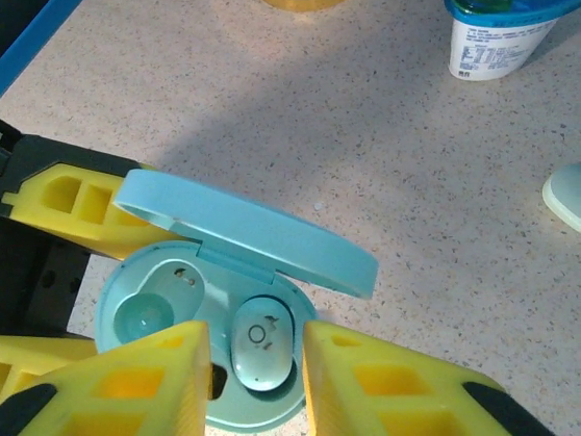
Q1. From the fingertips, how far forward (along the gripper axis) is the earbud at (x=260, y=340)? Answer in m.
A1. ~0.006m.

